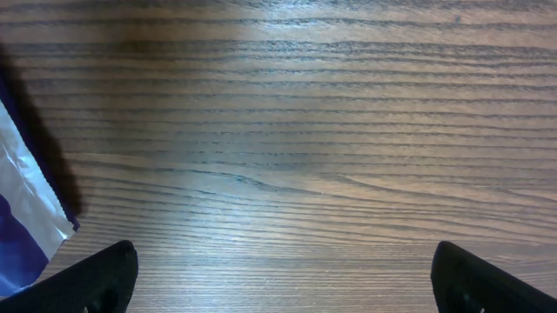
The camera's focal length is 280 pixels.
Q1. Do you see a purple packet anywhere? Reply YES or NO.
A1. YES

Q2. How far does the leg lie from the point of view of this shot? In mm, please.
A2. not visible

